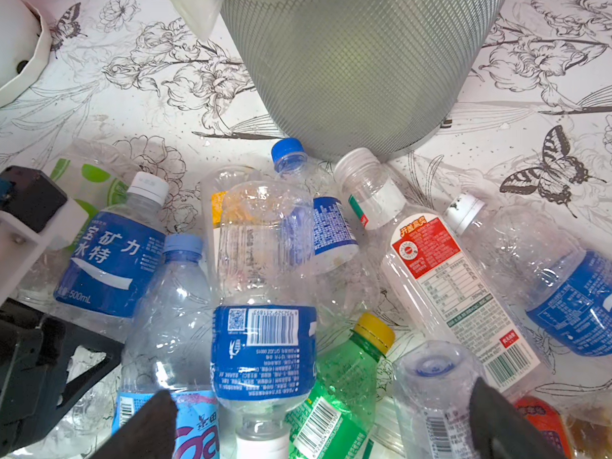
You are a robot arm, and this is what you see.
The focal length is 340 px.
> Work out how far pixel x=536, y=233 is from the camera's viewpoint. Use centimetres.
Approximately 24.1 cm.
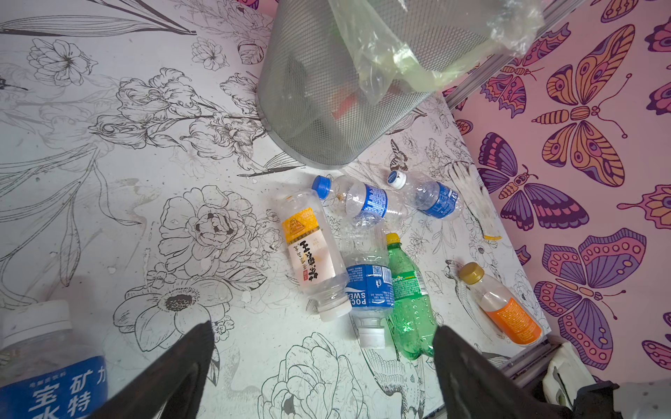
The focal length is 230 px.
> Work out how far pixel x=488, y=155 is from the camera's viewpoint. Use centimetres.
Approximately 75.6 cm.
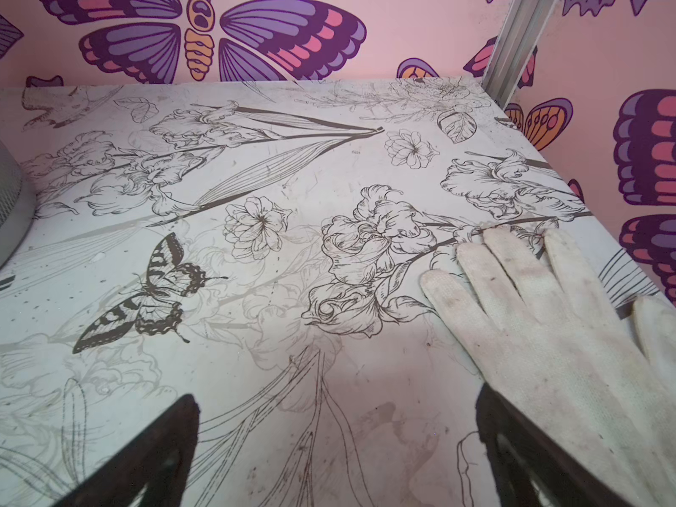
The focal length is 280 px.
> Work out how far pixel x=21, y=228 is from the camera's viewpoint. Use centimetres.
Approximately 21.3 cm.
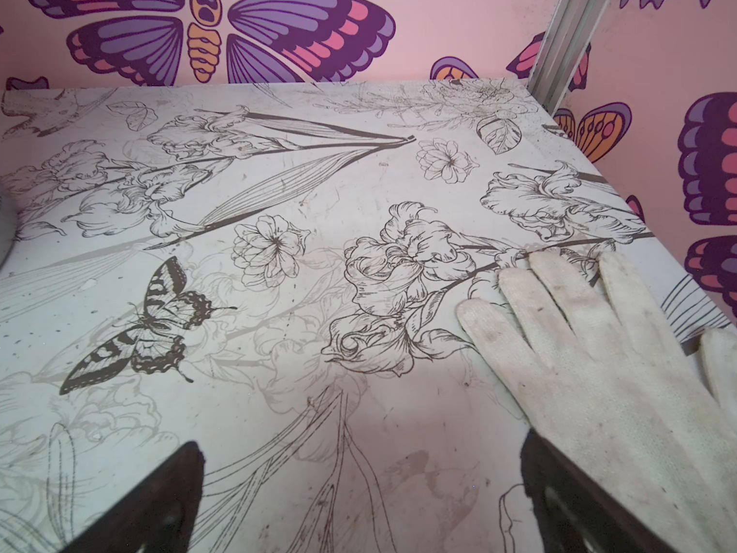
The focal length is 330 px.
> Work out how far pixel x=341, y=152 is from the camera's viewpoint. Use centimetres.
Approximately 30.2 cm.
